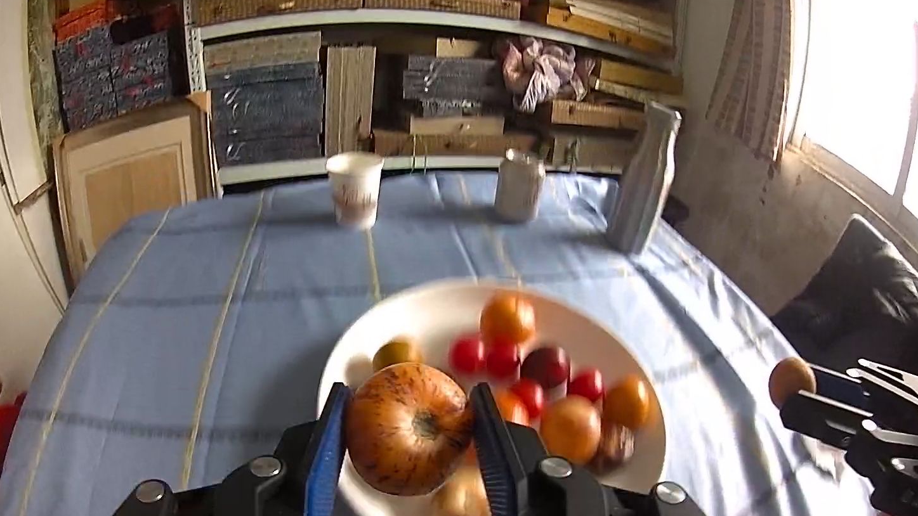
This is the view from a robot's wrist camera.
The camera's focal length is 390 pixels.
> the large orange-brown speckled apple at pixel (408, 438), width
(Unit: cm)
That'd be about 3.6 centimeters.
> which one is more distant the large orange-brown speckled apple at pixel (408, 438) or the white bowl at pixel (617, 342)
It would be the white bowl.
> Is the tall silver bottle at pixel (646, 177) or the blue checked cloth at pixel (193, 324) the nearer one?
The blue checked cloth is the nearer one.
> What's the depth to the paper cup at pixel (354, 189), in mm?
Estimated at 463 millimeters.
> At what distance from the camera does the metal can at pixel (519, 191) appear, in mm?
It's roughly 502 millimeters from the lens.
